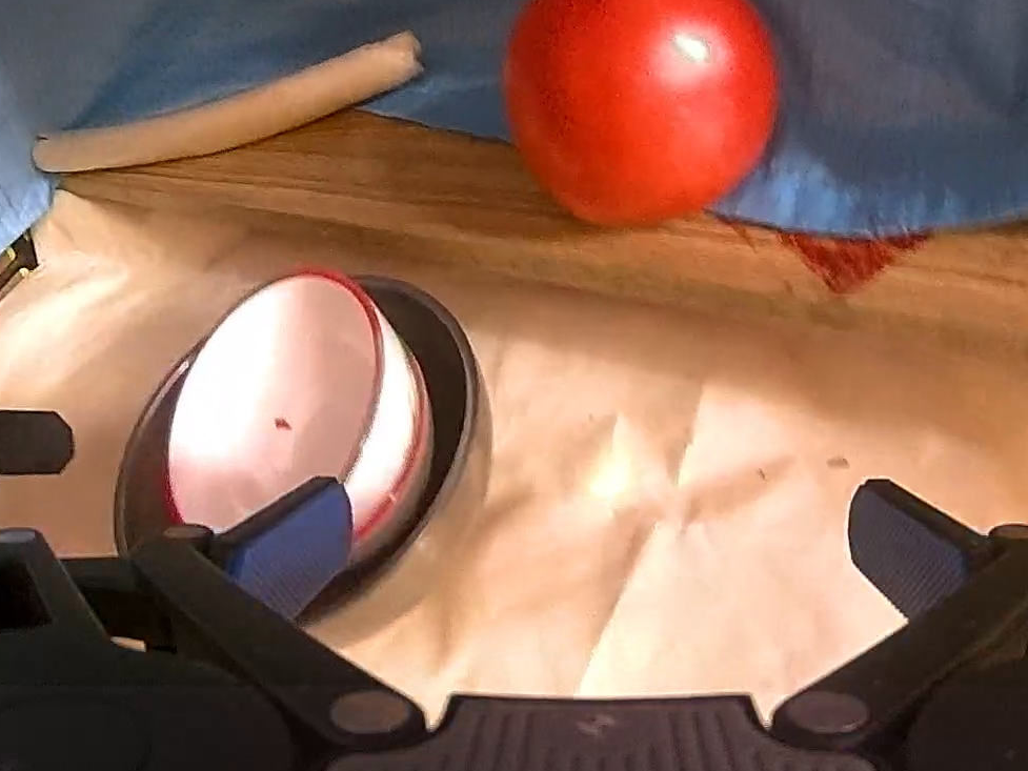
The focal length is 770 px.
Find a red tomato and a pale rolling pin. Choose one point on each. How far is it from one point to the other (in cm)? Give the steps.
Red tomato: at (640, 72), depth ≈ 17.0 cm
Pale rolling pin: at (224, 124), depth ≈ 28.8 cm
Offset in the image plane ≈ 16.6 cm
Depth offset = 28.8 − 17.0 = 11.8 cm
Straight-line distance = √(offset in the image plane² + depth offset²) = √(16.6² + 11.8²) = 20.4 cm
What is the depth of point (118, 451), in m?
0.28
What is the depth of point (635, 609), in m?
0.20
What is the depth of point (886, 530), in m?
0.11
